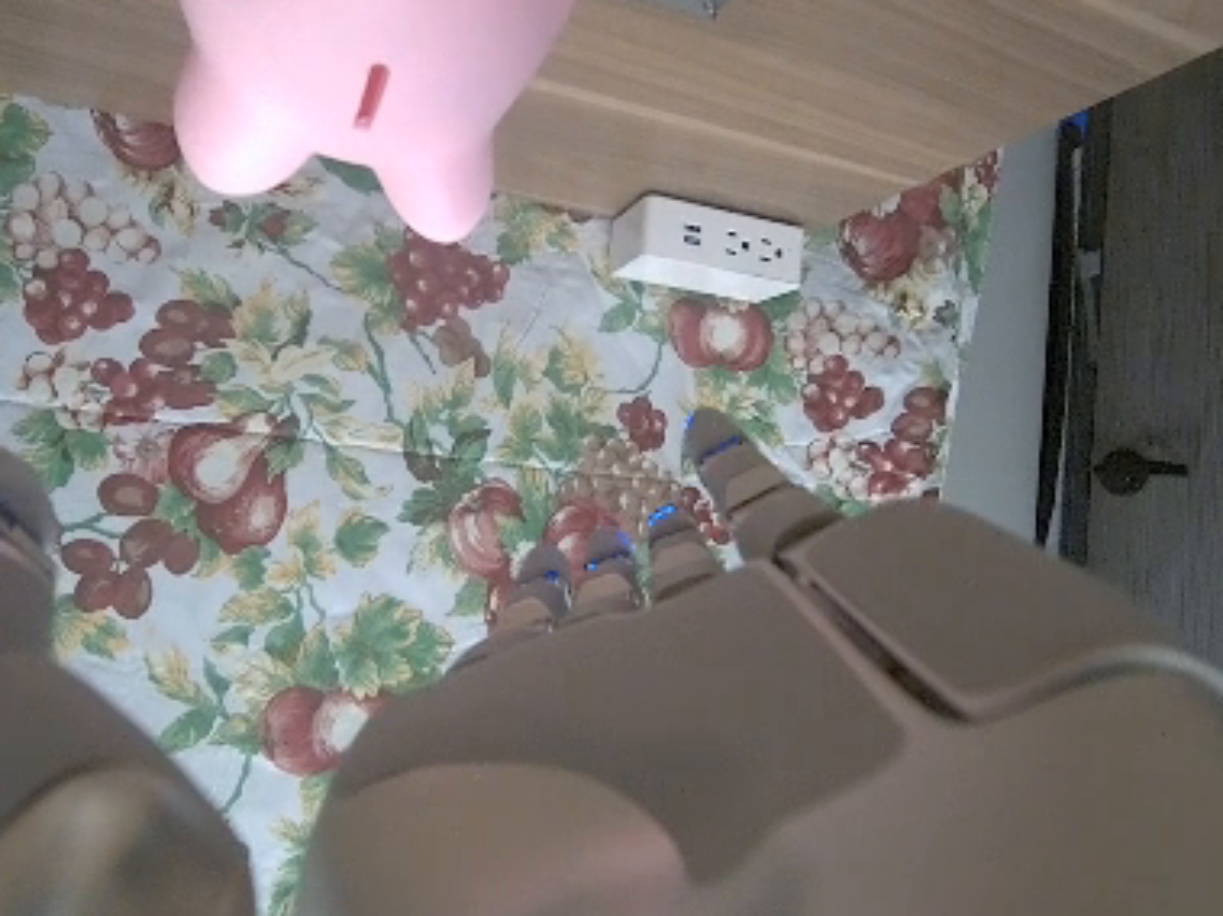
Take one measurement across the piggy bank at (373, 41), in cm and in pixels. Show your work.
True size ~ 9.7 cm
Edge pixels: (192, 41), (553, 41)
Size in the image = 553 - 192 = 361 px
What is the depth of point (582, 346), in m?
0.59
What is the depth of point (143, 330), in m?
0.49
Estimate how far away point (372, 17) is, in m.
0.17
